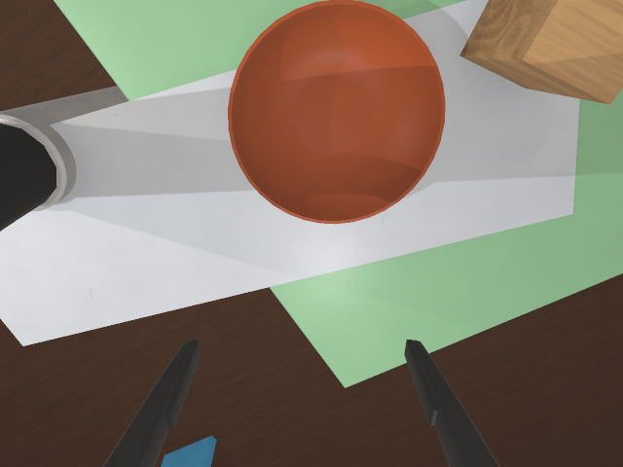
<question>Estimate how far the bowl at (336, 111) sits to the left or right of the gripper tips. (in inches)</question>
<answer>Something like 1.2 in to the right.</answer>
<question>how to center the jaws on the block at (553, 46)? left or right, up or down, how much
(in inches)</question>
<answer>It needs 6.0 in to the right and 4.0 in up.</answer>
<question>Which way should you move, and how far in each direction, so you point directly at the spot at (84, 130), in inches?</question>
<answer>7.8 in to the left and 1.4 in up to line up with the spot at (84, 130).</answer>
